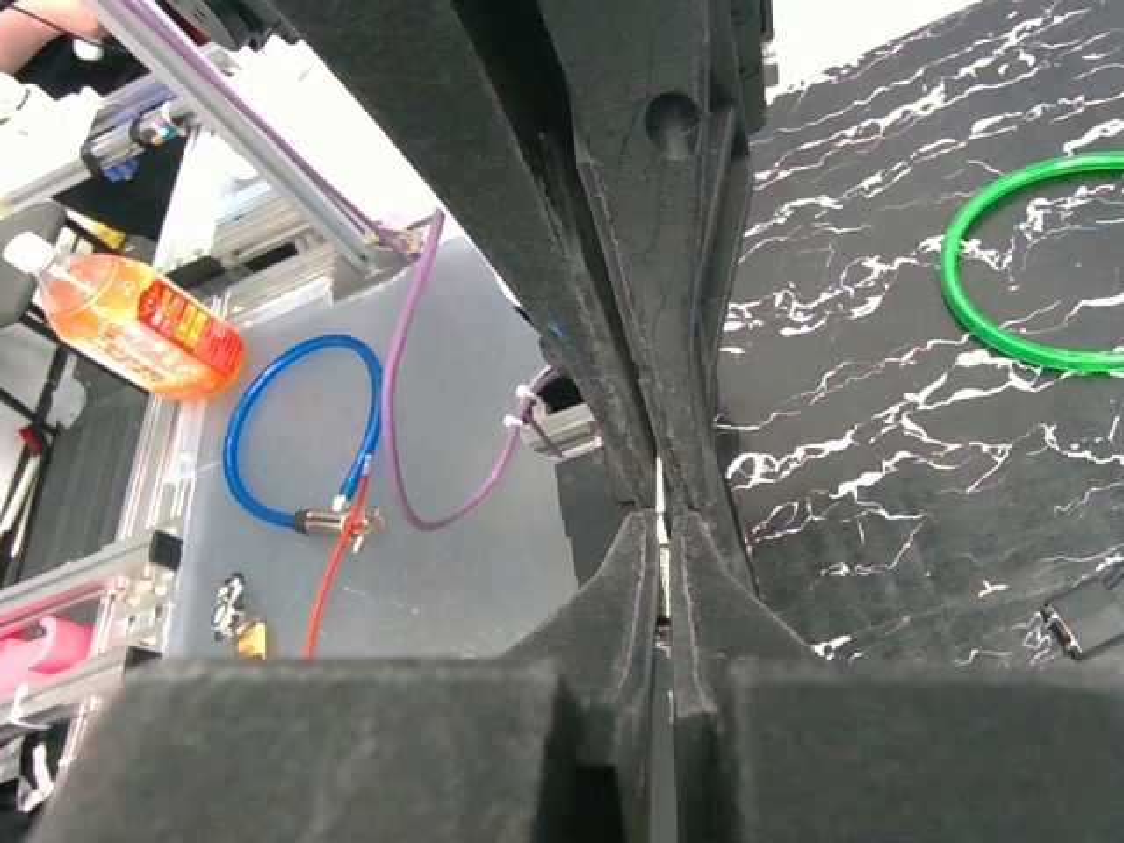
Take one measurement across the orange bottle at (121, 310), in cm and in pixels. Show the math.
Real size ~ 9.7 cm
Edges: (93, 357), (148, 267)
Size in pixels = sqrt((148 - 93)**2 + (357 - 267)**2) = 105 px
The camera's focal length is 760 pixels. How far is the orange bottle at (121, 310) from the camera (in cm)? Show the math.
Depth = focal length * real size / size in pixels = 760 * 9.7 / 105 = 70.2 cm
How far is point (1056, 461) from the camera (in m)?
0.464
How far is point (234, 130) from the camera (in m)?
0.656
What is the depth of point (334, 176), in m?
0.761
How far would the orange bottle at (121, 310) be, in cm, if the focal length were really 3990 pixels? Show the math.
Depth = focal length * real size / size in pixels = 3990 * 9.7 / 105 = 368.6 cm
